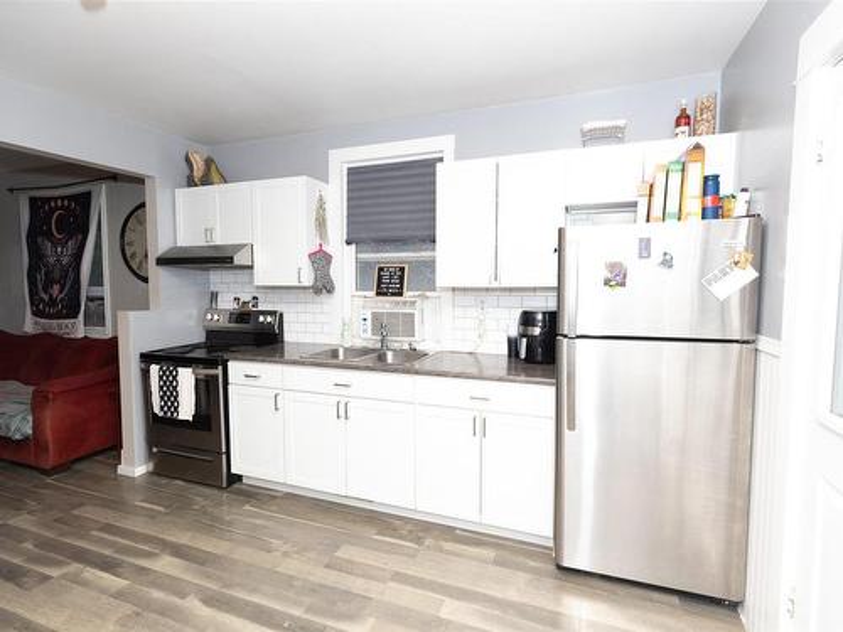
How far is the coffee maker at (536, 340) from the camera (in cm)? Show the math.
Edges: (536, 310), (536, 364)
True size ≈ 31.3 cm
Size in pixels = 364 − 310 = 54 px
Focal length ≈ 450 px
Depth = focal length × true size ÷ size in pixels = 450 × 31.3 ÷ 54 = 260.8 cm
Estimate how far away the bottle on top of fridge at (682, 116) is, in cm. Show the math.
Edges: (684, 100), (681, 137)
True size ≈ 19.6 cm
Size in pixels = √((684 − 681)² + (137 − 100)²) = 37 px
Depth = focal length × true size ÷ size in pixels = 450 × 19.6 ÷ 37 = 238.4 cm
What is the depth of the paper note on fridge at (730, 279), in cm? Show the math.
Edges: (709, 292), (750, 264)
True size ≈ 20.2 cm
Size in pixels = √((750 − 709)² + (292 − 264)²) = 50 px
Depth = focal length × true size ÷ size in pixels = 450 × 20.2 ÷ 50 = 181.8 cm
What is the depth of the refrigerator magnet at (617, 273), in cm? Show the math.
Edges: (615, 260), (615, 288)
True size ≈ 12.2 cm
Size in pixels = 288 − 260 = 28 px
Depth = focal length × true size ÷ size in pixels = 450 × 12.2 ÷ 28 = 196.1 cm
